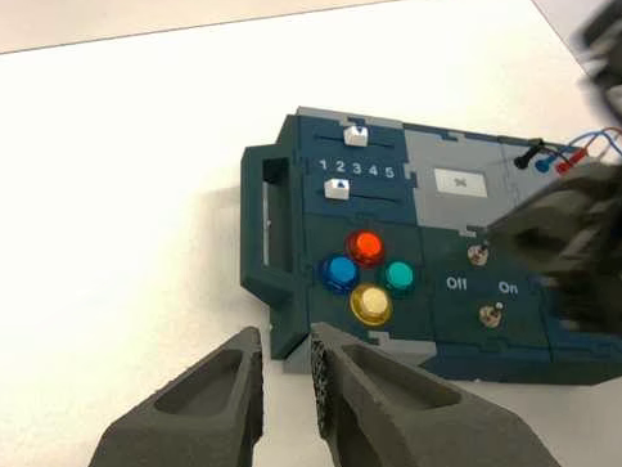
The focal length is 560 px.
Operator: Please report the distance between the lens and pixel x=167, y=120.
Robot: Approx. 56.2 centimeters.
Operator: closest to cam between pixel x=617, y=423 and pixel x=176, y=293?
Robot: Pixel x=176, y=293.
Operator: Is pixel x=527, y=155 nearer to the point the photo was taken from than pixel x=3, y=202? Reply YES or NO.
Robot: NO.
